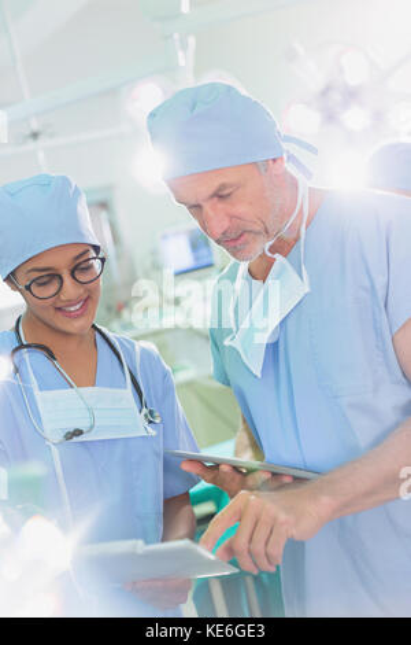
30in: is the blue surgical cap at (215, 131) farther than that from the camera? yes
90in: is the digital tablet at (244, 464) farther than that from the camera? no
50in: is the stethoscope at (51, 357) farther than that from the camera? yes
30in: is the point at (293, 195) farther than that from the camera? yes
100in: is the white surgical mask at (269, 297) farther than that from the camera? no
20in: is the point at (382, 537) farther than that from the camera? yes
